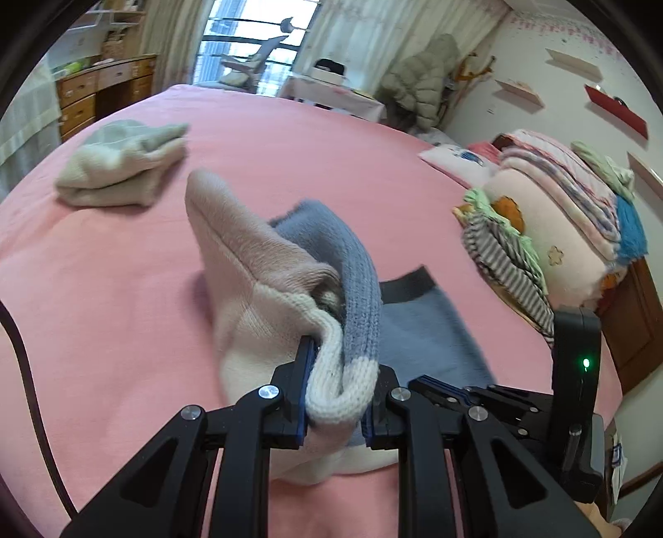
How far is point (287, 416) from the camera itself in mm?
71

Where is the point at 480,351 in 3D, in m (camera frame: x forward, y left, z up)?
(0.305, -0.210, -0.099)

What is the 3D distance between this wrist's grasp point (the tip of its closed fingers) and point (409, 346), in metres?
0.20

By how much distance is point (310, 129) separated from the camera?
31.38 inches

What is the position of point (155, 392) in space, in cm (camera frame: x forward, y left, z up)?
(17.4, 15.8, -10.0)

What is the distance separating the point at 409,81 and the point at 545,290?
182.1 centimetres

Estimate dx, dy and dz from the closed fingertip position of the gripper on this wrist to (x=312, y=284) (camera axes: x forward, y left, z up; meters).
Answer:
(-0.003, 0.009, 0.033)

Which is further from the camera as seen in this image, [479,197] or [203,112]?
[479,197]

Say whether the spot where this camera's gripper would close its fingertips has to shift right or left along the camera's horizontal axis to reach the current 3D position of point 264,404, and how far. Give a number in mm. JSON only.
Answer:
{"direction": "left", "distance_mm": 21}

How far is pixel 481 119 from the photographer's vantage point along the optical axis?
1.60m

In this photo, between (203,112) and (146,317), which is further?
(203,112)

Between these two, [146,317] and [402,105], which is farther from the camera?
[402,105]

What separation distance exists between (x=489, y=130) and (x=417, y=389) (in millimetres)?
2270

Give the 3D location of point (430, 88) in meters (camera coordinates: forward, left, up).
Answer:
(1.407, -0.756, 1.454)

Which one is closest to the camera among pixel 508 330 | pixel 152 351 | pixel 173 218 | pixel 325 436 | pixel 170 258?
pixel 325 436

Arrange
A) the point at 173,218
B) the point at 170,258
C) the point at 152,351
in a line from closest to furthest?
the point at 152,351 < the point at 170,258 < the point at 173,218

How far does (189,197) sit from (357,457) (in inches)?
9.96

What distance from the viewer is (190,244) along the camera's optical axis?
0.30 meters

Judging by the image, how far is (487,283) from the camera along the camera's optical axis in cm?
54.6

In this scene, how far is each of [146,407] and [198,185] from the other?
192 millimetres

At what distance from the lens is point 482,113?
1574mm

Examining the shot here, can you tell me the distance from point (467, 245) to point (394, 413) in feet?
2.16

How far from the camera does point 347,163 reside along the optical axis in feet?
2.21

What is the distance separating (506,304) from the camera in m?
0.52

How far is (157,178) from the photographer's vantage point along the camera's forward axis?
311 millimetres

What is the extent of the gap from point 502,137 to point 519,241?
4.003 ft

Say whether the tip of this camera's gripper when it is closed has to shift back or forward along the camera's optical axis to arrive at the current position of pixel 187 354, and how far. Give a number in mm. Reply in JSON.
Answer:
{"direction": "forward", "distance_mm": 80}
